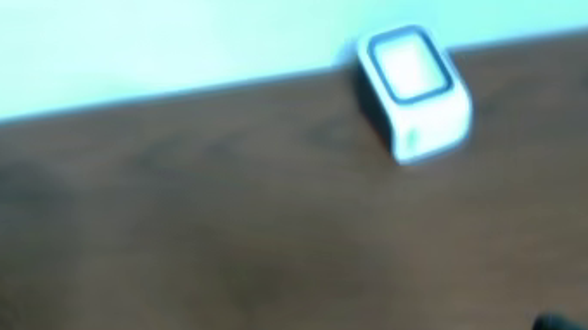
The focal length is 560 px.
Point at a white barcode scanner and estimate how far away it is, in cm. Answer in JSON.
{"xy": [414, 95], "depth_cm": 57.3}
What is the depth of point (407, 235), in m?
0.547
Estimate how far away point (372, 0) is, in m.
0.637
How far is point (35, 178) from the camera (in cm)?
62.4
